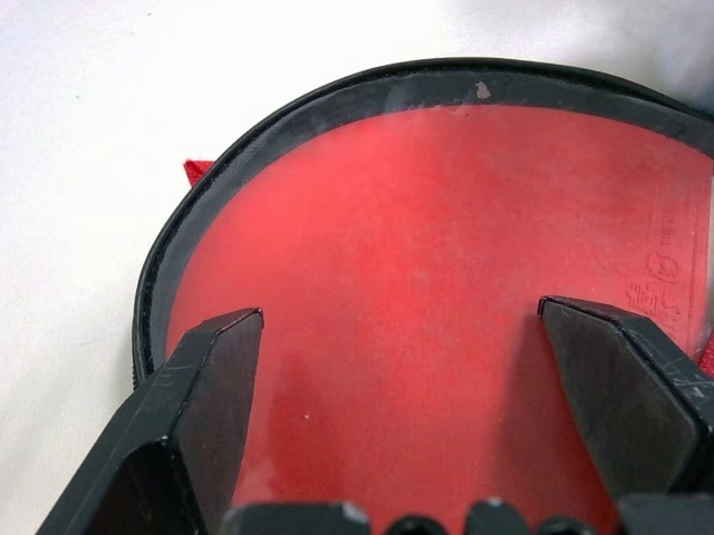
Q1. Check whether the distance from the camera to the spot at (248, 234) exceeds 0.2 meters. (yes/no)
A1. No

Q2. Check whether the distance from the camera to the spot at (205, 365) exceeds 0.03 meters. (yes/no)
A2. Yes

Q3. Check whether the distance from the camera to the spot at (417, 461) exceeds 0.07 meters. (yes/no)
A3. Yes

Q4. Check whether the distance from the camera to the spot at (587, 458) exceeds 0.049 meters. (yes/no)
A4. Yes

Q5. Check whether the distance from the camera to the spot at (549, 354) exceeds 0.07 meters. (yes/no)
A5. Yes

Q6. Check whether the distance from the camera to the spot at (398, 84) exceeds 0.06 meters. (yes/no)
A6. Yes

